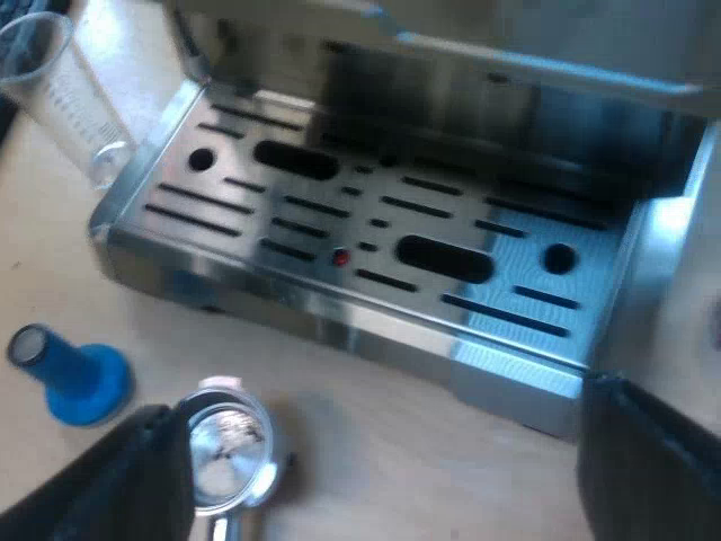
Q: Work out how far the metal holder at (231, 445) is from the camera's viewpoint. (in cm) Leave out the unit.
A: 35
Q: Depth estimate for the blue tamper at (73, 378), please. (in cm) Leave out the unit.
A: 39
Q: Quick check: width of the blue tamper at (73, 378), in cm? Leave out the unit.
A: 5
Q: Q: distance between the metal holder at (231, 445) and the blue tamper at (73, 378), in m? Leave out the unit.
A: 0.11
